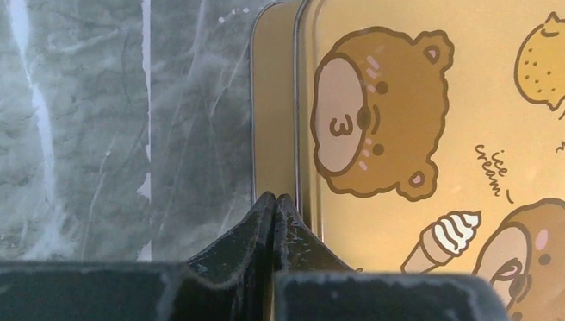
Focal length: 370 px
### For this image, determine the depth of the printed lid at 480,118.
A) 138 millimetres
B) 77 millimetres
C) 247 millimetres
A

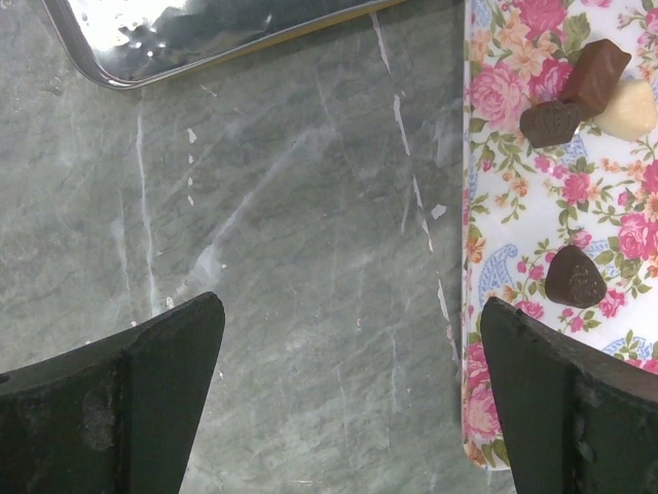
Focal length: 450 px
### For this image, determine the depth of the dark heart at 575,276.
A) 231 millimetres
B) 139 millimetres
A

